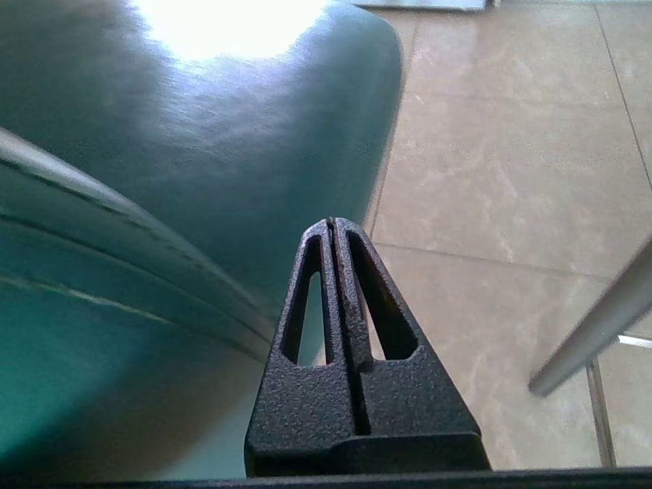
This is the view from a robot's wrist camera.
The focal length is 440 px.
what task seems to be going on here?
no clear task is visible, the gripper is just pointing down near some furniture.
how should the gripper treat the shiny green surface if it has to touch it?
press gently and avoid dragging the fingertips, so the smooth covering doesn't get scratched.
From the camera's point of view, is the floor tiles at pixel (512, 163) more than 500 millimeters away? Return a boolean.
True
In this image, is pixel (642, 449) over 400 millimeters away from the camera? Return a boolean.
True
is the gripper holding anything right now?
no, its fingers look closed with nothing visible between them.
